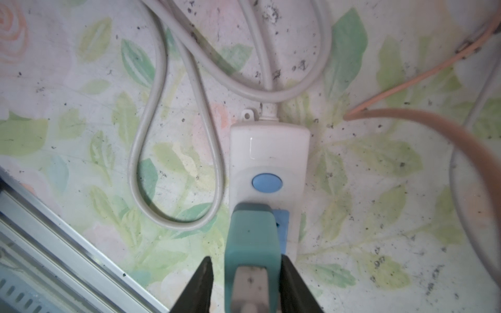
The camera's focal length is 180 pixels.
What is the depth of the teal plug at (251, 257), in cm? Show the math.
True span ≈ 2.6 cm
Endpoints: (224, 257), (281, 257)
Span in the image = 281 - 224 = 57 px
Depth = focal length · true span / span in the image = 180 · 2.6 / 57 = 8.2 cm
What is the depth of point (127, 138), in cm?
14.3
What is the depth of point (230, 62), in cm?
12.7
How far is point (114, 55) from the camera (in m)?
0.130
